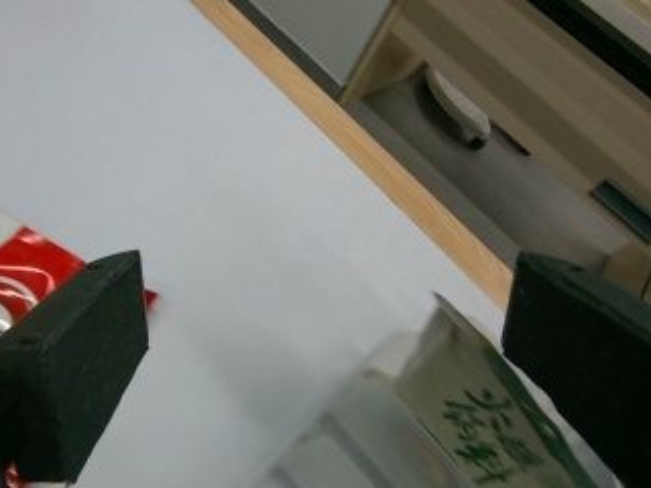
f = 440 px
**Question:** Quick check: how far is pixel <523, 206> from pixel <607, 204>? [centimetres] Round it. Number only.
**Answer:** 50

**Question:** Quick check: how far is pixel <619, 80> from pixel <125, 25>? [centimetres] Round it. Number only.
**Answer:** 120

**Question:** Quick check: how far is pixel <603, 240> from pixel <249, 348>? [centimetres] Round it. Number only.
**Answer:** 202

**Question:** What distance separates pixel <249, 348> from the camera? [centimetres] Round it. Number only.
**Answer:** 30

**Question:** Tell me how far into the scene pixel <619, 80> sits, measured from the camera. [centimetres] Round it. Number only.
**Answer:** 117

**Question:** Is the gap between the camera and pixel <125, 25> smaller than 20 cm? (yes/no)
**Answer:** no

